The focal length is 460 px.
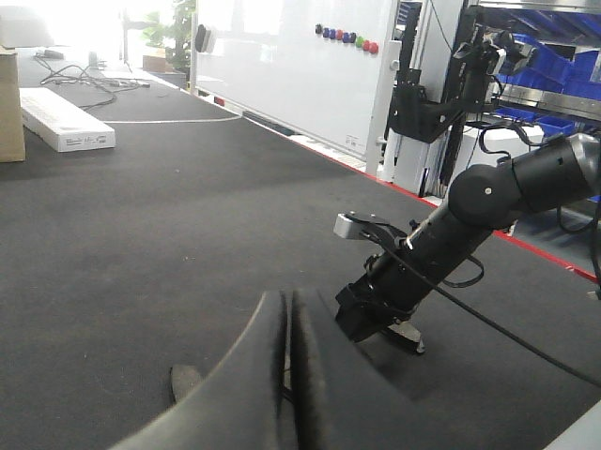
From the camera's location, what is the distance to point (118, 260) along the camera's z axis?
68.5 cm

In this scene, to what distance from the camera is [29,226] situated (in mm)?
751

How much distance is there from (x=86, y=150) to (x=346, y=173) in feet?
2.135

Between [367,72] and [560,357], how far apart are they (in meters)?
0.856

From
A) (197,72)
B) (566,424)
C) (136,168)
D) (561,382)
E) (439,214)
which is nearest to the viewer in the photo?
(439,214)

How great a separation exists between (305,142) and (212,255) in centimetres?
82.9

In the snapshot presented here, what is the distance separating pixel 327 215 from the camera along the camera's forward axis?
94.1cm

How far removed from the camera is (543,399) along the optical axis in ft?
1.707

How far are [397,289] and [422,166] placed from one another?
1419 millimetres

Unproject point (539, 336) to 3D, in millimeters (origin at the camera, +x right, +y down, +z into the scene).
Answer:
(340, 179, 634)

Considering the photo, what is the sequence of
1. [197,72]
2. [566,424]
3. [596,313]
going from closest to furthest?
1. [566,424]
2. [596,313]
3. [197,72]

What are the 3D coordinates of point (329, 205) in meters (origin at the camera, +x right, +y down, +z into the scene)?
(0.085, 0.003, 0.987)

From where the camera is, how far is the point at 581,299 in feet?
2.430

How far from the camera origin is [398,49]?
1.201 meters

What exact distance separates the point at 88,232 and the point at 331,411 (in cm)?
75.8

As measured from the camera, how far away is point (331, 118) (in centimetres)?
138.1

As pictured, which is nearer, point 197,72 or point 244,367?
point 244,367

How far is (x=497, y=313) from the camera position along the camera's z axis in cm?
67.4

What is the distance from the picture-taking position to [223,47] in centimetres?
187.6

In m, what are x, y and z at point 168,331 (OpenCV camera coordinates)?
(-0.143, 0.151, 0.549)

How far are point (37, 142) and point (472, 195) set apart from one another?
1.081 metres

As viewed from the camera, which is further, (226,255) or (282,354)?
(226,255)
